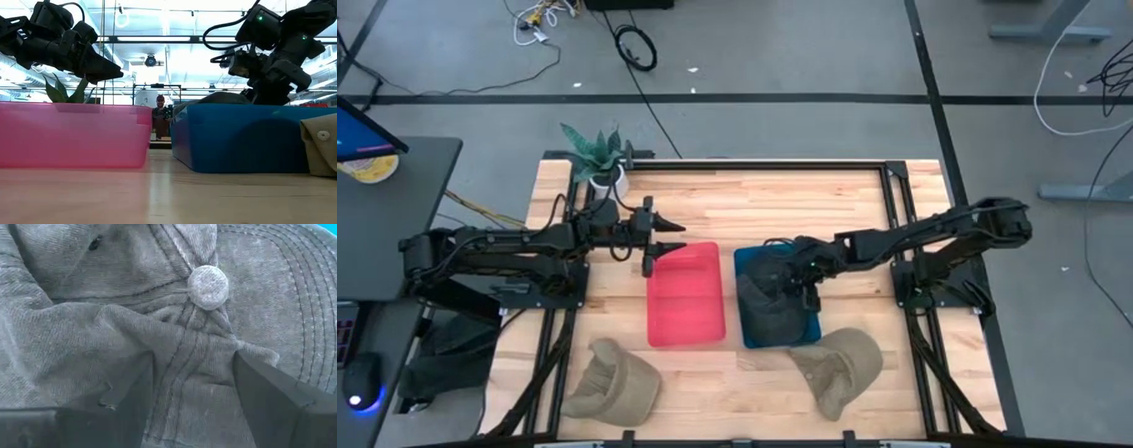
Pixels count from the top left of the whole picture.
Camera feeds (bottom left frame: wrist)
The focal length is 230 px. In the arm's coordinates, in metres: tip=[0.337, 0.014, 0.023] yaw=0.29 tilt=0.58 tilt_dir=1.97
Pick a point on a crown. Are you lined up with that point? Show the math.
Crown: at (189, 346)
Where the gripper would land: (195, 361)
Error right in the picture ≈ -0.002 m
Error up in the picture ≈ 0.006 m
Picture right, in the arm's axes = (cos(yaw), sin(yaw)) = (cos(0.29), sin(0.29)) = (0.958, 0.286)
Picture up, in the arm's axes = (-sin(yaw), cos(yaw)) = (-0.286, 0.958)
Move = error right * picture right + error up * picture up = -0.002 * (0.958, 0.286) + 0.006 * (-0.286, 0.958) = (-0.004, 0.005) m
Target = tip + move = (0.337, 0.014) + (-0.004, 0.005) = (0.333, 0.019) m
Distance to move = sqrt((-0.004)^2 + 0.005^2) = 0.006 m
Lined up (within 0.02 m)? 0.006 < 0.02, so yes
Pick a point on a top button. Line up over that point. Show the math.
Top button: at (208, 286)
Where the gripper would land: (195, 361)
Error right in the picture ≈ 0.005 m
Error up in the picture ≈ 0.032 m
Picture right, in the arm's axes = (cos(yaw), sin(yaw)) = (cos(0.29), sin(0.29)) = (0.958, 0.286)
Picture up, in the arm's axes = (-sin(yaw), cos(yaw)) = (-0.286, 0.958)
Move = error right * picture right + error up * picture up = 0.005 * (0.958, 0.286) + 0.032 * (-0.286, 0.958) = (-0.004, 0.032) m
Target = tip + move = (0.337, 0.014) + (-0.004, 0.032) = (0.333, 0.046) m
Distance to move = sqrt((-0.004)^2 + 0.032^2) = 0.032 m
Lined up before the move (within 0.02 m)? 0.032 >= 0.02, so no
